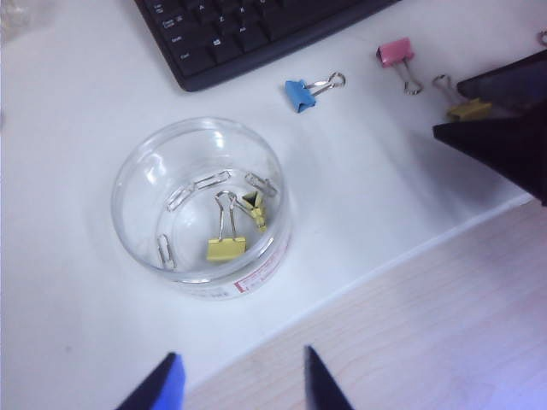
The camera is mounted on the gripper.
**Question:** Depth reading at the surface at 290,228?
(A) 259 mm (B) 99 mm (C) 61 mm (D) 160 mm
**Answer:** A

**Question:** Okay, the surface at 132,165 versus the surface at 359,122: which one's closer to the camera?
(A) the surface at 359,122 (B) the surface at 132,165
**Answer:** B

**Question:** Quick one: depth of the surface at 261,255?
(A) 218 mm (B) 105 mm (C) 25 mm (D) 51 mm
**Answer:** A

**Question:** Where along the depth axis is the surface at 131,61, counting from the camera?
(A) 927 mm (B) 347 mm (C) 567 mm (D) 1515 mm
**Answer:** B

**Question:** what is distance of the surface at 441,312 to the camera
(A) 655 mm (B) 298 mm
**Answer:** B

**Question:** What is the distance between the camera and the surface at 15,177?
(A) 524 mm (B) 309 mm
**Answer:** B

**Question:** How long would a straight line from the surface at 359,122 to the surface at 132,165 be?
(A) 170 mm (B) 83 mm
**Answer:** A

